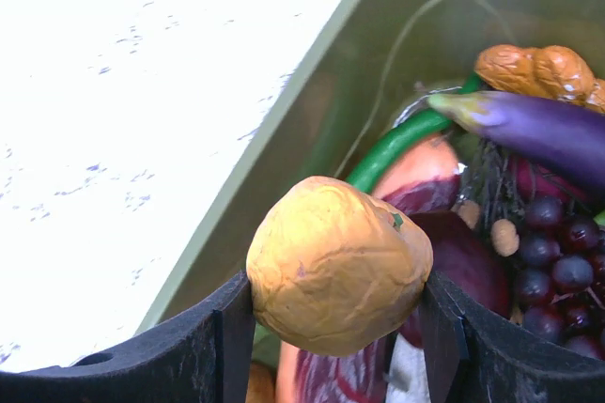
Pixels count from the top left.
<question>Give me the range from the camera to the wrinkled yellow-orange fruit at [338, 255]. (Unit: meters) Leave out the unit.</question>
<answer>0.112</answer>
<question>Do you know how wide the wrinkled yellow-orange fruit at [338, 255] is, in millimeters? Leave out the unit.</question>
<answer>55</answer>
